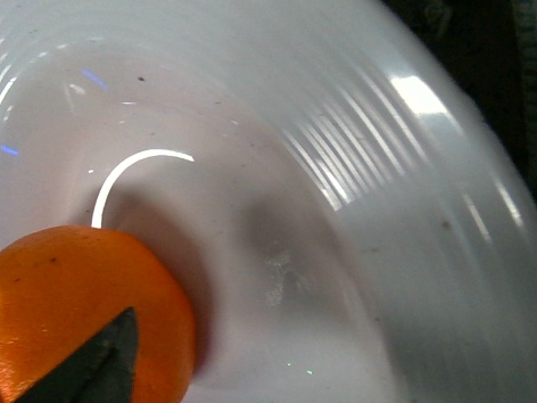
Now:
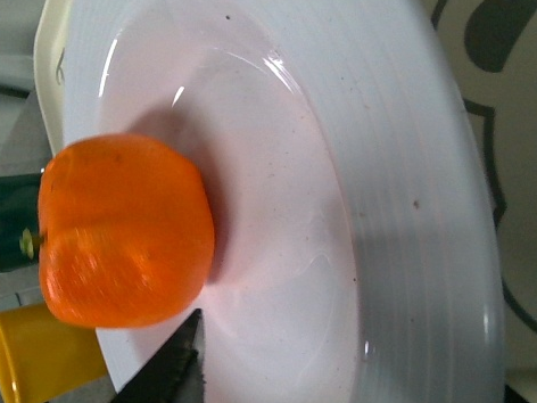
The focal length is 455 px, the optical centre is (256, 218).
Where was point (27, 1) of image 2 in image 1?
out of view
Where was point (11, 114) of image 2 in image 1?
out of view
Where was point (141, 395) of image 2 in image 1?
on the gripper
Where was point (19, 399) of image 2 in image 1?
out of view
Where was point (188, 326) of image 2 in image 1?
on the gripper
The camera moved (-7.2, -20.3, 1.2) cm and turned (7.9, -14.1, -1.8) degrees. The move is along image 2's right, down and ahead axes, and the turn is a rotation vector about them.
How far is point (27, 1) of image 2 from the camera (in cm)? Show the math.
Same point in image 1: out of view, so can't triangulate
Estimated depth ≈ 28.2 cm
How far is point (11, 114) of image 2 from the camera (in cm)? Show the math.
Same point in image 1: out of view, so can't triangulate
Estimated depth ≈ 44.0 cm
